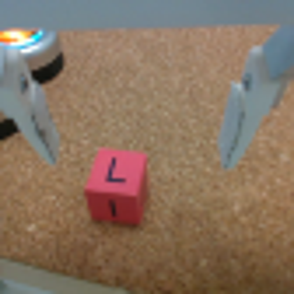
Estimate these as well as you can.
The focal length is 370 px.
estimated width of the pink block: 3.5 cm
